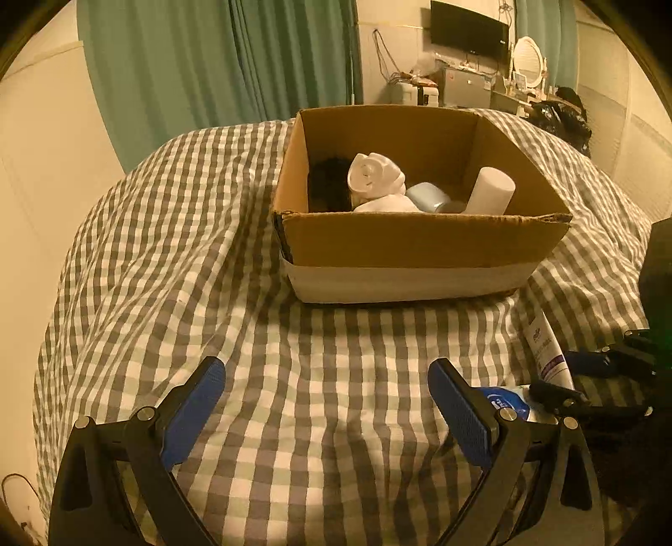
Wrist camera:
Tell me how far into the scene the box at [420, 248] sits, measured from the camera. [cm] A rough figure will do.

15 cm

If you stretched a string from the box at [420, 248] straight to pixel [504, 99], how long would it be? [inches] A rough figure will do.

90 in

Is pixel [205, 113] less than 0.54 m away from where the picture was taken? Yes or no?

No

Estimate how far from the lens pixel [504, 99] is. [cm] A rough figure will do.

127 cm

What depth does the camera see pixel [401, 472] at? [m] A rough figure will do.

0.13 m

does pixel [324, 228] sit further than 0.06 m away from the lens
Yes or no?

Yes

